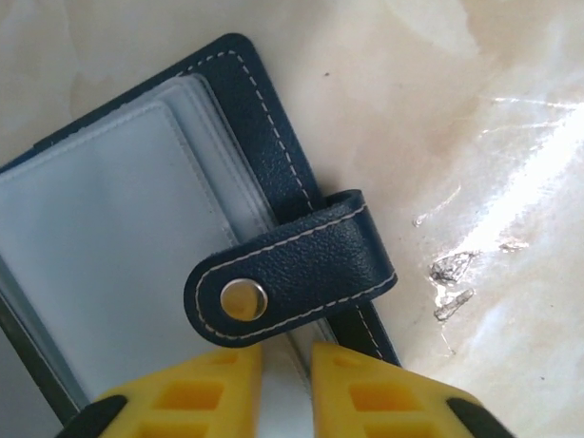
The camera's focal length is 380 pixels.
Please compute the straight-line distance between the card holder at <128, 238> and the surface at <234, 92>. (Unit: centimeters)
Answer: That's roughly 4.5 cm.
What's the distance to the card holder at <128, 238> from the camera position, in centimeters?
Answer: The depth is 9.3 cm.
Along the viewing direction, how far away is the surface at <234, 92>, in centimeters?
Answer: Somewhere near 8.5 cm.
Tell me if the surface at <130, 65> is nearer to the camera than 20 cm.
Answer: yep
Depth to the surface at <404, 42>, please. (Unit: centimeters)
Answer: The camera is 8.0 cm from the surface at <404, 42>.
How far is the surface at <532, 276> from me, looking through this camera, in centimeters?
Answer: Its depth is about 8.9 cm.
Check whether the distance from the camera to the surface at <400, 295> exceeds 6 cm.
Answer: yep
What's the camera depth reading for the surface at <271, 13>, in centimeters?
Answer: I'd estimate 8.2 cm.
